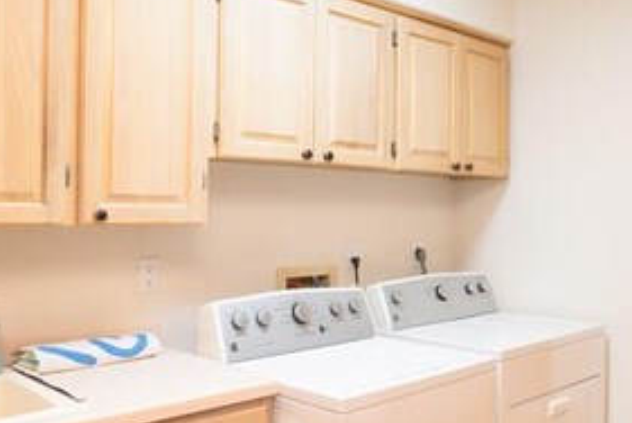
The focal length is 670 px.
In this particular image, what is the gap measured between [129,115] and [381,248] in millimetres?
1385

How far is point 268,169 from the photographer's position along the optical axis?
8.39ft

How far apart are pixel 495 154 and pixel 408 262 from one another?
638 mm

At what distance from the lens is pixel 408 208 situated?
3090mm

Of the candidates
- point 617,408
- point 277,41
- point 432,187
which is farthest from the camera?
point 432,187

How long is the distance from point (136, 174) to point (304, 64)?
2.30 feet

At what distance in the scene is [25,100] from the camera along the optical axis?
1.76 metres

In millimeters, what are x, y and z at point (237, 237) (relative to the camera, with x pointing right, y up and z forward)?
(-272, -92, 2466)

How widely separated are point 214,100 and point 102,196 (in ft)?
1.46

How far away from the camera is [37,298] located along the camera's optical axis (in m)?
2.04

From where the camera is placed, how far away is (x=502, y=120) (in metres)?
3.04

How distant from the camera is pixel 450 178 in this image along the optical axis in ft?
10.8

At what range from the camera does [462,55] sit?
9.34 feet

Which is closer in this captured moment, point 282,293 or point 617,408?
point 282,293

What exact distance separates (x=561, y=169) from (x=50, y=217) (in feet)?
6.80

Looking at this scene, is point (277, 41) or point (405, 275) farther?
point (405, 275)

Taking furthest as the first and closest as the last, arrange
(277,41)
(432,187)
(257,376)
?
(432,187)
(277,41)
(257,376)

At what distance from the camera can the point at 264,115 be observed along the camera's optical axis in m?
2.19

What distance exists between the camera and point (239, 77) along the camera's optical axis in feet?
6.98

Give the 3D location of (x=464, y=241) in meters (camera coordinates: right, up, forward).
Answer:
(0.75, -0.15, 3.28)

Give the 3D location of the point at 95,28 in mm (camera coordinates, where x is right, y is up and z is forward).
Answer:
(-570, 483, 1842)

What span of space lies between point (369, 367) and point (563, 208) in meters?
1.36
